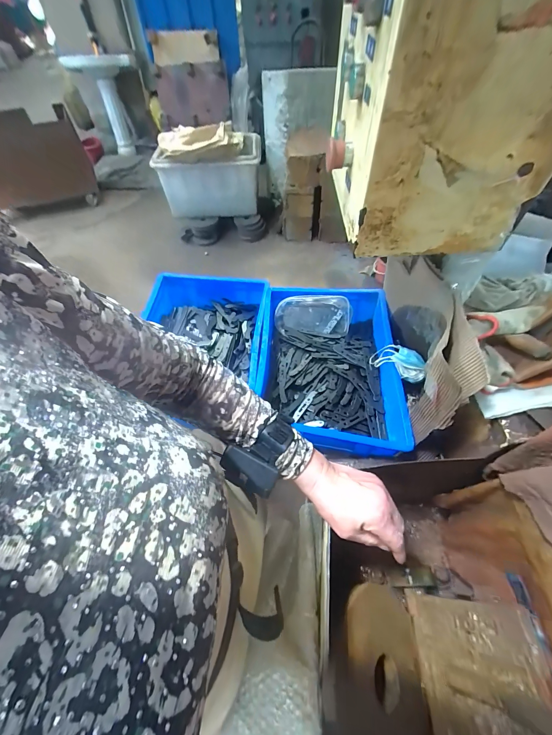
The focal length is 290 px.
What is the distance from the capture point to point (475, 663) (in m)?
0.343

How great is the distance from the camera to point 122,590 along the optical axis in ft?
0.505

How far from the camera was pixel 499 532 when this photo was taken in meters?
0.375

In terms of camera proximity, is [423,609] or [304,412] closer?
[423,609]

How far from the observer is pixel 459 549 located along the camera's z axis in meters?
0.474

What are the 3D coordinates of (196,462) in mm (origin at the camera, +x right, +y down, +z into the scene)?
(-58, 70, 215)

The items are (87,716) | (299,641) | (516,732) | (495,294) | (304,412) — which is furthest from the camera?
(304,412)

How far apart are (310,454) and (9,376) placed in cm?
29.9

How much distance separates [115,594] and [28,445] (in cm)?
8.9

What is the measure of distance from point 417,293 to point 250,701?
2.320ft

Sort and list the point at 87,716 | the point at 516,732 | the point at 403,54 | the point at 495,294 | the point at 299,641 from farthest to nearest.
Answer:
the point at 495,294
the point at 299,641
the point at 516,732
the point at 403,54
the point at 87,716

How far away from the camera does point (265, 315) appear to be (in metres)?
0.735

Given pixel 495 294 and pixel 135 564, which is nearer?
pixel 135 564

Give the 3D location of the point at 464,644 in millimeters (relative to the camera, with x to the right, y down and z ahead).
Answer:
(233, 342, 360)

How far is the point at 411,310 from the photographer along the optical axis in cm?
60.7

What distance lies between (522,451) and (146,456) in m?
0.469

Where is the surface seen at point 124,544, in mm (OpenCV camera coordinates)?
(-84, 99, 162)

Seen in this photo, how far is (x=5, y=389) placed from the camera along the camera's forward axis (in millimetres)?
147

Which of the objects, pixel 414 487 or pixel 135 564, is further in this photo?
pixel 414 487

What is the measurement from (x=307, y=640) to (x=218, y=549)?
32.7 centimetres

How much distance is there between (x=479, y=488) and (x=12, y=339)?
1.741 ft

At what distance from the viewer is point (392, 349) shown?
2.064 feet

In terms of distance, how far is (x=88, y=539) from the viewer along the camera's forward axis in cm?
15.2
